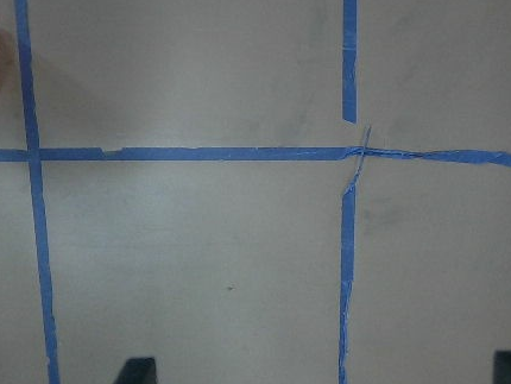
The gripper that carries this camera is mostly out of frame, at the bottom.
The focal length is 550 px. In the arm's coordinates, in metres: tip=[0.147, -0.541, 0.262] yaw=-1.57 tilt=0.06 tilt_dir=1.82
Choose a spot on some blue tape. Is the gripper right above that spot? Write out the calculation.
Blue tape: at (349, 13)
Going straight down, the gripper lands at: (320, 202)
Gap right in the image ≈ 0.024 m
Gap up in the image ≈ 0.138 m
Image right, in the arm's axes = (cos(yaw), sin(yaw)) = (cos(-1.57), sin(-1.57)) = (0.001, -1.000)
Image up, in the arm's axes = (-sin(yaw), cos(yaw)) = (1.000, 0.001)
Move = gap right * image right + gap up * image up = 0.024 * (0.001, -1.000) + 0.138 * (1.000, 0.001) = (0.138, -0.024) m
Target = tip + move = (0.147, -0.541) + (0.138, -0.024) = (0.285, -0.565) m
Length of the move = sqrt(0.138^2 + (-0.024)^2) = 0.140 m
Lined up (within 0.02 m)? 0.140 >= 0.02, so no
